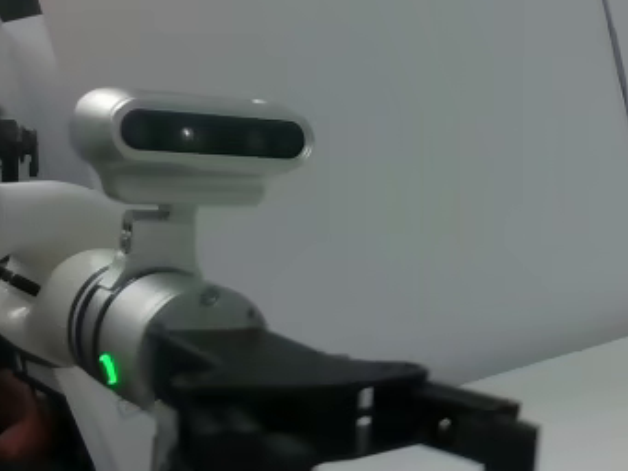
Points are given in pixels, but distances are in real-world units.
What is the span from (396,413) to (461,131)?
1.360 feet

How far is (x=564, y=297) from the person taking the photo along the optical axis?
866 mm

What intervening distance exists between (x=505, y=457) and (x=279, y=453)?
4.51 inches

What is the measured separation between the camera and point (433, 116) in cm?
84.2

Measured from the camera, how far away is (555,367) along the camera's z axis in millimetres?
822

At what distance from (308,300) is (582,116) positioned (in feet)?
0.837

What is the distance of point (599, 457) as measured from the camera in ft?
2.070

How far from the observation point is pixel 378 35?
2.731 feet

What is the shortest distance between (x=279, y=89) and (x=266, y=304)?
16.4 centimetres

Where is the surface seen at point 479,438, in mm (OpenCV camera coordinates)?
(69, 85, 464)

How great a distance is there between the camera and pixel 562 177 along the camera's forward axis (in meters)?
0.854

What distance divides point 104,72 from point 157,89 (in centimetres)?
4.0

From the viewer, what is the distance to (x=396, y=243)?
2.801 feet

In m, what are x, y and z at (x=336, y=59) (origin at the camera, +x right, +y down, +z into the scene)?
(0.016, -0.132, 0.833)

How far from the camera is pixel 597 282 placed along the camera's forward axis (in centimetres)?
86.6

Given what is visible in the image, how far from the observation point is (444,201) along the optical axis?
0.851 meters

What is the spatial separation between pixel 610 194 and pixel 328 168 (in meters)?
0.222

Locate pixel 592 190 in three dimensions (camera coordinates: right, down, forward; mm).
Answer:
(216, -35, 857)
